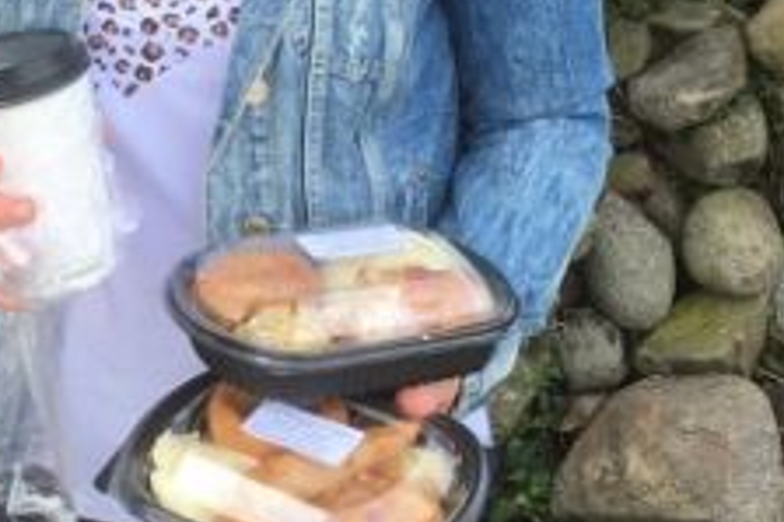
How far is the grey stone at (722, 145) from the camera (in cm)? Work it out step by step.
Endpoints: (671, 171), (767, 115)
True span ≈ 20.4 cm
Span in the image = √((767 - 671)² + (171 - 115)²) = 111 px
Focal length ≈ 2090 px
Distance = focal length · true span / span in the image = 2090 · 20.4 / 111 = 384.1 cm
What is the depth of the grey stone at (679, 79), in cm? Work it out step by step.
Endpoints: (636, 124), (742, 36)
True span ≈ 25.0 cm
Span in the image = √((742 - 636)² + (124 - 36)²) = 138 px
Distance = focal length · true span / span in the image = 2090 · 25.0 / 138 = 378.6 cm
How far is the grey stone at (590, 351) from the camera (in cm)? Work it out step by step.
Endpoints: (588, 309), (588, 395)
True span ≈ 16.0 cm
Span in the image = 395 - 309 = 86 px
Distance = focal length · true span / span in the image = 2090 · 16.0 / 86 = 388.8 cm
